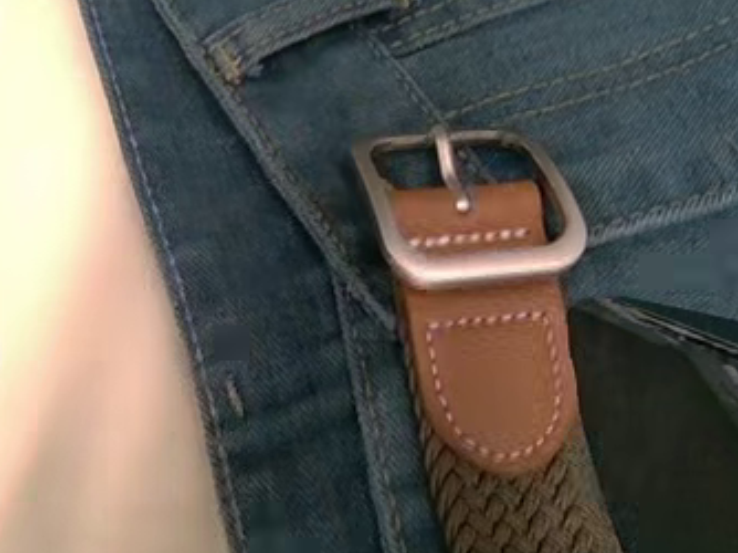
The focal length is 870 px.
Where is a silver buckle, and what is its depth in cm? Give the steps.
Location: (434, 270)
Edges: (375, 218), (568, 192)
Apparent size = sqrt((568 - 375)^2 + (218 - 192)^2) = 195 px
Physical size: about 3.6 cm
Distance from the camera = focal length * physical size / apparent size = 870 * 3.6 / 195 = 16.1 cm
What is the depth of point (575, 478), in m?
0.14
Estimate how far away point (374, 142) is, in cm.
17.5
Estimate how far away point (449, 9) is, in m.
0.20
